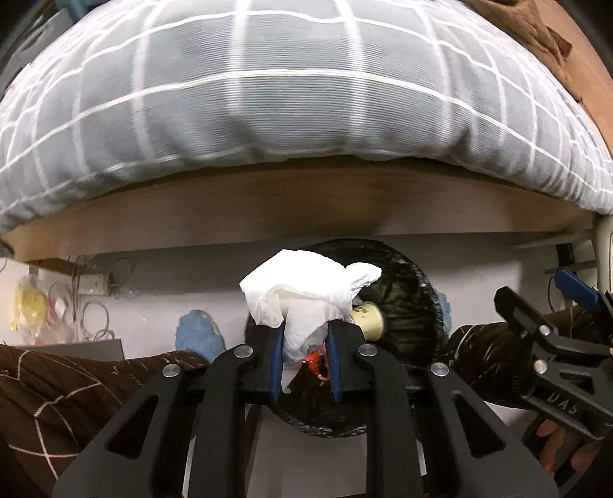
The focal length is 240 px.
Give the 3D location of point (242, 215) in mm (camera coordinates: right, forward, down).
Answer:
(-59, 220, -35)

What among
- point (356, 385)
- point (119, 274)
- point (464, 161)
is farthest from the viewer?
point (119, 274)

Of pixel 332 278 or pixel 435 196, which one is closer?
pixel 332 278

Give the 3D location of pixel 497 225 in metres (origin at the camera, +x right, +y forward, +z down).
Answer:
(0.332, 0.301, -0.046)

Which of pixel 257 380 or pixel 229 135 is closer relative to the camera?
pixel 257 380

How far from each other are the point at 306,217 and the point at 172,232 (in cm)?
15.3

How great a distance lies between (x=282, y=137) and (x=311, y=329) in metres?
0.080

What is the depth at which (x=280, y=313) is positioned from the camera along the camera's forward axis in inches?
3.69

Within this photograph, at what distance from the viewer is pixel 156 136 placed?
8.3cm

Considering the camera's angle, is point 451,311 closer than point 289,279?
No

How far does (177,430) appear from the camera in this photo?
45 millimetres

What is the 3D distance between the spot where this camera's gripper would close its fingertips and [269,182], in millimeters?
96

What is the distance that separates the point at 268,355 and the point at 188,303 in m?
0.523

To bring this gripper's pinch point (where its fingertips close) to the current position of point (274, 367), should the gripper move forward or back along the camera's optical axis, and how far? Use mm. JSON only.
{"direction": "back", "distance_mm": 59}

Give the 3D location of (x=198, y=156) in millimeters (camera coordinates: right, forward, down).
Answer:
(-49, 96, -45)

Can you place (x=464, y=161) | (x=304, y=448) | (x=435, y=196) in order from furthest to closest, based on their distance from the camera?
(x=304, y=448), (x=435, y=196), (x=464, y=161)

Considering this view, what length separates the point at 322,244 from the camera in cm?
31.4

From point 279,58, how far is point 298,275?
9.1 centimetres

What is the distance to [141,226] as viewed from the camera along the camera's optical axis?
21.3 cm

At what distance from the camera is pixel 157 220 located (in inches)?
7.93

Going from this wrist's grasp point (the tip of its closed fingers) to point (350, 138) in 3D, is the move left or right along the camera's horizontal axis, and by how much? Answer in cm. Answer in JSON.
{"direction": "right", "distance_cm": 2.0}

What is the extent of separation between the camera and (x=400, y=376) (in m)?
0.062

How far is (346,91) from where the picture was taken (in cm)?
7.7

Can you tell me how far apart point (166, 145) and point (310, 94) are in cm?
6.8

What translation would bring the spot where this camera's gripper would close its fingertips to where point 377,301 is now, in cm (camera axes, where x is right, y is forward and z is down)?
(14.2, 30.3, 6.0)

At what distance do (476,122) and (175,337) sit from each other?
616 mm

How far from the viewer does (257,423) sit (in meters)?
0.452
